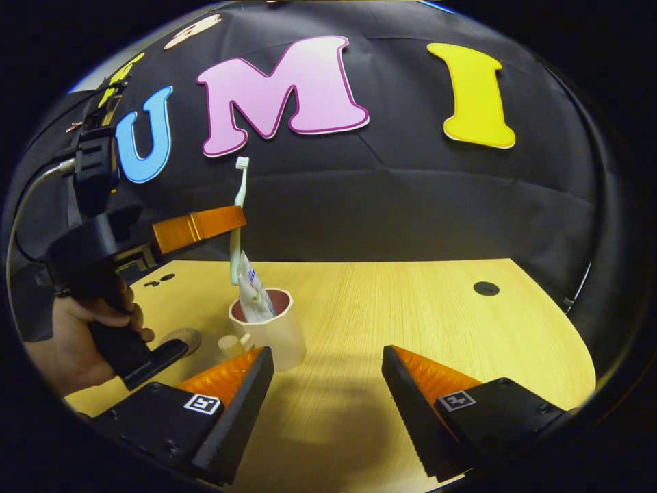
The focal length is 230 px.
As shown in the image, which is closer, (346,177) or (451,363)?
(451,363)

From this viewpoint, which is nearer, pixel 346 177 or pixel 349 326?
pixel 349 326

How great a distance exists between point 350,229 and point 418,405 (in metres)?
0.410

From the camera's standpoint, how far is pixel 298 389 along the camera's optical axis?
0.187m

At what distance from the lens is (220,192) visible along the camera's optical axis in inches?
17.74

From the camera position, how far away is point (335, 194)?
41.9 centimetres

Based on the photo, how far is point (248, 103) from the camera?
323mm

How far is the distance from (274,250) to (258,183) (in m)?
0.197

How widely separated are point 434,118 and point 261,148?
0.338 metres

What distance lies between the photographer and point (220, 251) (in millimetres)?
597

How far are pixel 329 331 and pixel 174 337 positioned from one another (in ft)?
0.883

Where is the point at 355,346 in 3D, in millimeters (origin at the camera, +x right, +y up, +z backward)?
(34, -140, -247)

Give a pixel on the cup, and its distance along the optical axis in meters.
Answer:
(271, 329), 0.196 meters

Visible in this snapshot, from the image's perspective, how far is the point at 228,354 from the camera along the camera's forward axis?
156mm

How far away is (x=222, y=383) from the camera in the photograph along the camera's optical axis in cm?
8.3

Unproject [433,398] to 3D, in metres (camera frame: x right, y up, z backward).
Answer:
(0.049, -0.078, -0.069)

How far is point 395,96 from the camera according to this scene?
0.973 ft

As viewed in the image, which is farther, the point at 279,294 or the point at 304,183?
the point at 304,183
